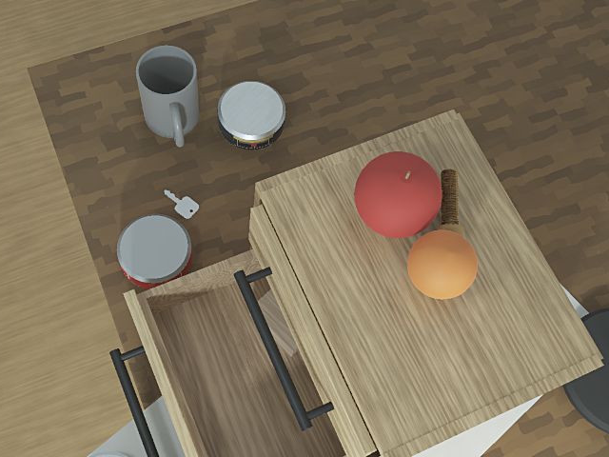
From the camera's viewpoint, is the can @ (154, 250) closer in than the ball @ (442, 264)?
nope
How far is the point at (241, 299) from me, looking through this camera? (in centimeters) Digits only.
88.0
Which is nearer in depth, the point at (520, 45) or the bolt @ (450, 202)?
bolt @ (450, 202)
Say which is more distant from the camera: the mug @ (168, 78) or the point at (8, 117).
point at (8, 117)
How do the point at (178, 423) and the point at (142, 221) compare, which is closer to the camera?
point at (178, 423)
